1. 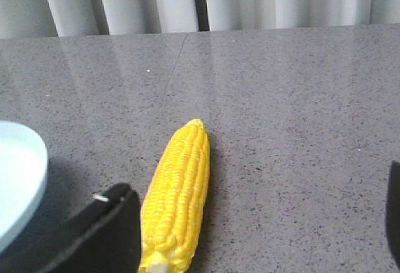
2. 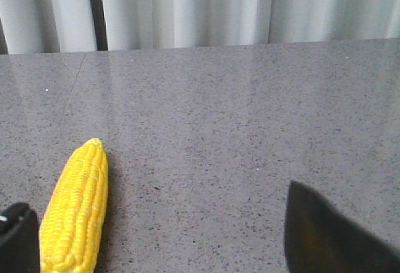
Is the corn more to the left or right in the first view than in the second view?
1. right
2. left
1
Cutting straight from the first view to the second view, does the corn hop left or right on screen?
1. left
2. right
1
